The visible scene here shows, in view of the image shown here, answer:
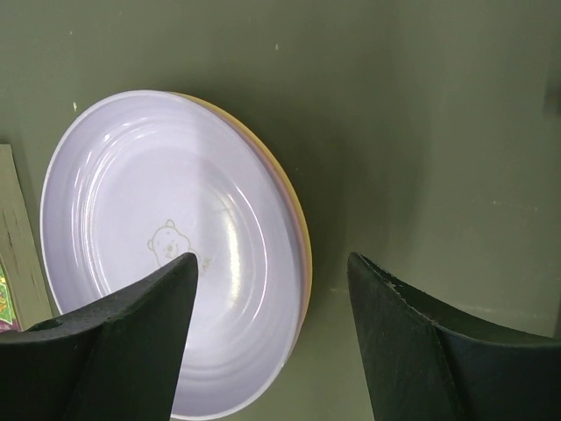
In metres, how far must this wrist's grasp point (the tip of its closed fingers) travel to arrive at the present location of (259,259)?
0.05

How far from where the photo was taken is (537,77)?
0.16 metres

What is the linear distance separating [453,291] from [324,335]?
8.3cm

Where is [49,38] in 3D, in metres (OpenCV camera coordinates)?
(-0.173, -0.131, 0.255)

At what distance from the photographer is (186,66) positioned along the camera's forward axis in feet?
0.72

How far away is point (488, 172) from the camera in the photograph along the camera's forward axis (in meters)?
0.17

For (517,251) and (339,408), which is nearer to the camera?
(517,251)

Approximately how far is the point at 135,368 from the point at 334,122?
15.6 centimetres

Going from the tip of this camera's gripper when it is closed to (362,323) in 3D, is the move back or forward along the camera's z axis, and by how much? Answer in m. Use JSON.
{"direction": "back", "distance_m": 0.025}

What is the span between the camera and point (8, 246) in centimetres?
28.9

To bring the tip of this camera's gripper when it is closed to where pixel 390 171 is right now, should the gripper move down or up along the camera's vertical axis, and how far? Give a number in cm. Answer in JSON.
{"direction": "up", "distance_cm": 4.3}

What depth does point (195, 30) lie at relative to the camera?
0.695 ft

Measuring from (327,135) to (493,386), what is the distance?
0.16 metres

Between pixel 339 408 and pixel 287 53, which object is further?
pixel 339 408

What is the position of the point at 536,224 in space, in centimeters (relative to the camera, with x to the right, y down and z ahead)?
(12.7, 0.6, 16.8)

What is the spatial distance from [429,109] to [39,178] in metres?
0.30

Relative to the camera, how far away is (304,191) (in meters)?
0.21

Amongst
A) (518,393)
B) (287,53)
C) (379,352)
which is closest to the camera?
(518,393)

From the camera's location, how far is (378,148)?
0.19 m

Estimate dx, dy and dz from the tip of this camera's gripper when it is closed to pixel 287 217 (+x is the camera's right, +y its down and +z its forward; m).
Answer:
(0.007, -0.018, 0.019)

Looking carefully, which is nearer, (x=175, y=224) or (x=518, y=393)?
(x=518, y=393)

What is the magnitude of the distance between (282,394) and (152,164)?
181mm

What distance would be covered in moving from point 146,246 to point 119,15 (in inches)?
6.21

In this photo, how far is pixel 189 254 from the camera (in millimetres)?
141

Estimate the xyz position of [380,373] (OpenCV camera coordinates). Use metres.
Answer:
(0.030, 0.048, 0.103)

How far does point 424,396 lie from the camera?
7.3 cm

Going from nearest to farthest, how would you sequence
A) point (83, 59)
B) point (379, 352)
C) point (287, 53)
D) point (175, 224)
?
1. point (379, 352)
2. point (287, 53)
3. point (175, 224)
4. point (83, 59)
